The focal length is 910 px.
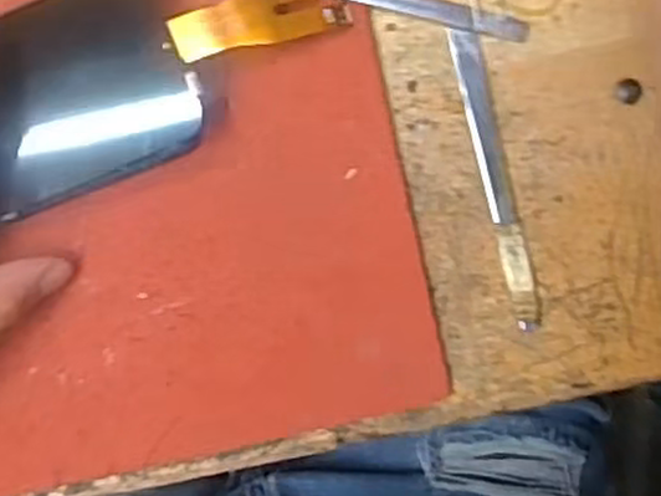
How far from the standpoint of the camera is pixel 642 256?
370 mm

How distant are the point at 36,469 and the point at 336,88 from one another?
191 millimetres

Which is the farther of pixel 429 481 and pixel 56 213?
pixel 429 481

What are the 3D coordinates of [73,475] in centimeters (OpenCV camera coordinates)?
(-10.0, 8.9, 36.6)

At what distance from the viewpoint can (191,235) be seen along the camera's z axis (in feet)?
1.203

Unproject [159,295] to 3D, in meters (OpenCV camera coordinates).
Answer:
(-0.068, 0.019, 0.367)

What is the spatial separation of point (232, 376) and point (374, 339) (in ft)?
0.189

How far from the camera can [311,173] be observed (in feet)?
1.201

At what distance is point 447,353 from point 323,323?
0.052 m

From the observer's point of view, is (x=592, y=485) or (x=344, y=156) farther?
(x=592, y=485)

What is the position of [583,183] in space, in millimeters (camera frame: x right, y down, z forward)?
(104, -27, 372)

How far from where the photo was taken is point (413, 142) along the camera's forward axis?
0.372m

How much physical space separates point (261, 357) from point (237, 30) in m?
0.128

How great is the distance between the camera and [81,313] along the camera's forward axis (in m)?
0.367

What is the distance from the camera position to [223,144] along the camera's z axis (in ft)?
1.211

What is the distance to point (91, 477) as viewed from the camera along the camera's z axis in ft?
1.206

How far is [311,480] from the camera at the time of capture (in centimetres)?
53.3

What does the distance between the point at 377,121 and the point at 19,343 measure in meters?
0.167

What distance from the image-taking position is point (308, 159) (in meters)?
0.366

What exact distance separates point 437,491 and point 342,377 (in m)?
0.187
